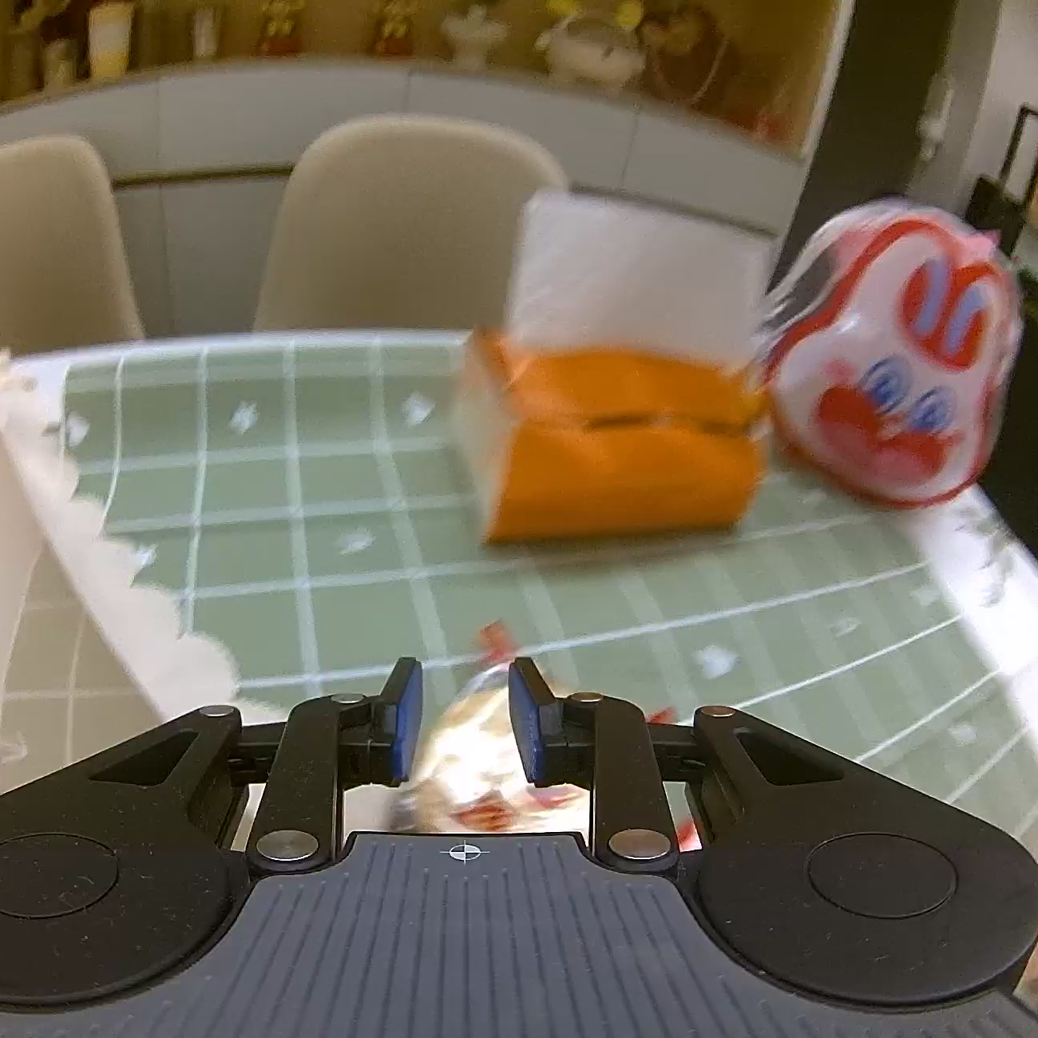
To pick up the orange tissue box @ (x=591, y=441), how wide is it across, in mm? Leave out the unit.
87
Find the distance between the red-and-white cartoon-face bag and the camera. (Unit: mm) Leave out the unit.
278
